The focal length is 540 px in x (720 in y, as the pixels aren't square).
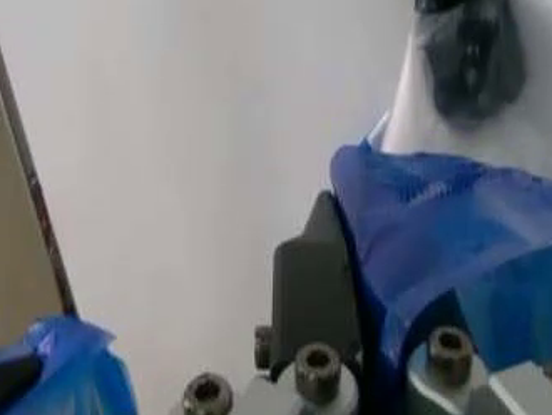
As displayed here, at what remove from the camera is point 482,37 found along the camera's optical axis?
326 millimetres

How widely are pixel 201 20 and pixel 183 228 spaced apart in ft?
0.636

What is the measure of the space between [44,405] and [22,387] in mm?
13

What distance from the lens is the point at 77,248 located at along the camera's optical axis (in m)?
0.863

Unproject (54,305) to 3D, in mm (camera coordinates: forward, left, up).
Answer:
(2123, 865, -287)

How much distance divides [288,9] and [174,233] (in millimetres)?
285

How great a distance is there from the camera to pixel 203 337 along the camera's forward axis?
67.6 cm

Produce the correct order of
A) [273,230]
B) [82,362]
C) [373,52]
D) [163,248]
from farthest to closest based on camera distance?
[163,248], [273,230], [373,52], [82,362]

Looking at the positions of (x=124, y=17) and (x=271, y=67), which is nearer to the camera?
(x=271, y=67)

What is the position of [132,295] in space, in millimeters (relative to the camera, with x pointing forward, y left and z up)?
(775, 204, -94)

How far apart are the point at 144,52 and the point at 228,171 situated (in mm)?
157

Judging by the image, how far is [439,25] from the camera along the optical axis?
1.142 feet

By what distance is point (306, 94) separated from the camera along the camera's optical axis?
1.579ft

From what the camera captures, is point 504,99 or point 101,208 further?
point 101,208

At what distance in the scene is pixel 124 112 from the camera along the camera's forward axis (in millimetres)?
690

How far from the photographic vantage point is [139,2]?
2.025ft

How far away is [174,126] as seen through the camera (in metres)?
0.625

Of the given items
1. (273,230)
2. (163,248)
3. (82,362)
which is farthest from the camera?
(163,248)

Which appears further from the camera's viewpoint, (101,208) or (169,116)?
(101,208)

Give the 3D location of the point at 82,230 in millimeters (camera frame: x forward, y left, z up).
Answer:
(836, 296, -26)

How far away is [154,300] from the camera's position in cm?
73.8

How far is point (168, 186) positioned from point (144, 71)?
10.6cm

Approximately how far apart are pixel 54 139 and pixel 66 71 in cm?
10.7
